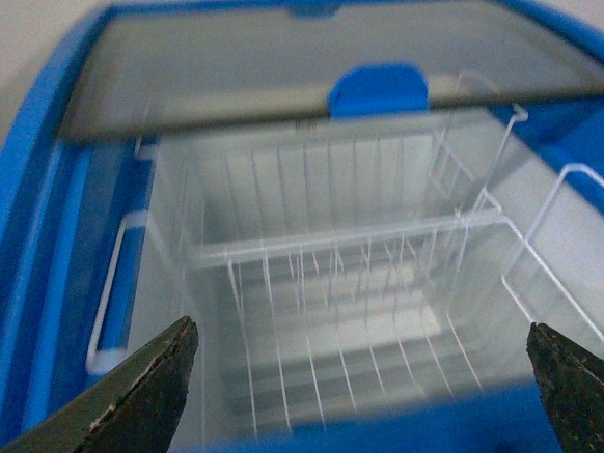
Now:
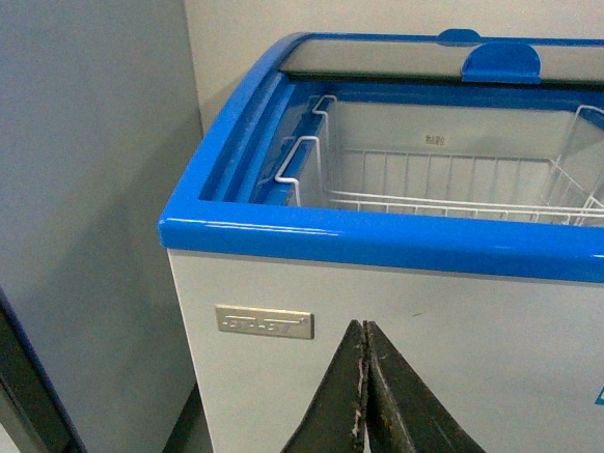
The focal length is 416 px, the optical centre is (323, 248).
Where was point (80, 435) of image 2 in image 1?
out of view
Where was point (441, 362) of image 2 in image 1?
out of view
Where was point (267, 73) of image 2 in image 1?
[33, 150]
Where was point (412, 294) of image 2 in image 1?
out of view
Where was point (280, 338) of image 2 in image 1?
out of view
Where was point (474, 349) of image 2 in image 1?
out of view
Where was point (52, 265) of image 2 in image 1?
out of view
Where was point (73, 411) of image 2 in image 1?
out of view
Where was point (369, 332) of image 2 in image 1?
on the gripper
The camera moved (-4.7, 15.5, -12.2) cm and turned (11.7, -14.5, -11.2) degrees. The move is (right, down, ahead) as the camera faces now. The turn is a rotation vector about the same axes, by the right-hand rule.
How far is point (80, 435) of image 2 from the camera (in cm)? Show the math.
In image 1: out of view, so can't triangulate
Estimated depth ≈ 56.5 cm
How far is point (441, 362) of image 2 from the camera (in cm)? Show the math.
In image 1: out of view, so can't triangulate
Estimated depth ≈ 29.1 cm
